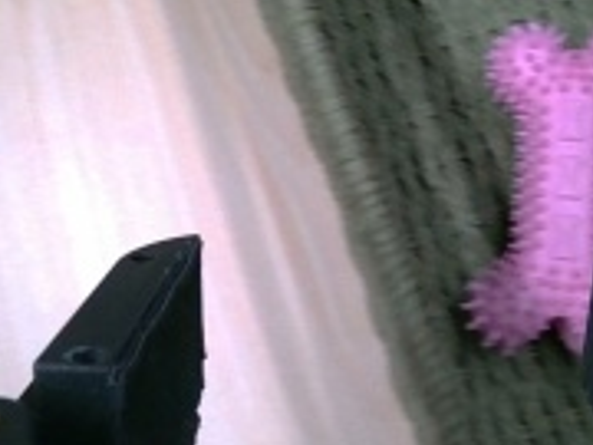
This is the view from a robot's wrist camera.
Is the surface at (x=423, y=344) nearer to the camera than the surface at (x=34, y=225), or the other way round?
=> the surface at (x=423, y=344)
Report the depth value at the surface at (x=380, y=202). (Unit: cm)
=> approx. 27.3 centimetres
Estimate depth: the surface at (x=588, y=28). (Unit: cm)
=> approx. 27.9 centimetres
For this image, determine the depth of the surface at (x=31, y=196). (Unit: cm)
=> approx. 29.9 centimetres
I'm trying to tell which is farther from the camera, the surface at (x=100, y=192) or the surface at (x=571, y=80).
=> the surface at (x=100, y=192)
